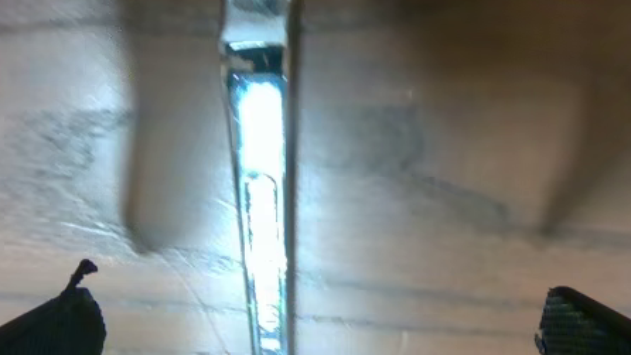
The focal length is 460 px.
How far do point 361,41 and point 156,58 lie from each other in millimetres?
38

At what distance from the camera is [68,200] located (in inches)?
4.02

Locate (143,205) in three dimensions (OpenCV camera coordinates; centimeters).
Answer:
(-3.8, 0.6, 10.3)

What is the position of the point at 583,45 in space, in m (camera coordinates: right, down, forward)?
(0.049, -0.024, 0.083)

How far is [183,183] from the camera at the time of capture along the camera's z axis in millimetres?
100

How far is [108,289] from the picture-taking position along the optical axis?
0.386 ft

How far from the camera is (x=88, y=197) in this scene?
10.2 centimetres

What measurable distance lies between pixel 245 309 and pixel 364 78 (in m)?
0.070

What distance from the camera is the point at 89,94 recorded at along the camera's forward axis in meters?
0.088

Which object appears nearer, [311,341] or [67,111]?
[67,111]

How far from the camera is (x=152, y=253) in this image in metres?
0.111

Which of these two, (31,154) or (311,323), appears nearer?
(31,154)

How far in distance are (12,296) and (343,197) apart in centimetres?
9.0

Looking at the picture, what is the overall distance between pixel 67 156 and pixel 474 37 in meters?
0.085

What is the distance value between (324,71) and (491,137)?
3.7 cm

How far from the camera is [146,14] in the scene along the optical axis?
0.080 m

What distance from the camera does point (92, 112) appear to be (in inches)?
3.55

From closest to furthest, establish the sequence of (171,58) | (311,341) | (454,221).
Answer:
(171,58), (454,221), (311,341)

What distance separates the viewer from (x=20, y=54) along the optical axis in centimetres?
8.4

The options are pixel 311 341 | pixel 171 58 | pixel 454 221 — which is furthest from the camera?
pixel 311 341

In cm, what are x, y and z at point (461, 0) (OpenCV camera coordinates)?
(2.6, -3.1, 7.8)

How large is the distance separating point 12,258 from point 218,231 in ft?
0.171
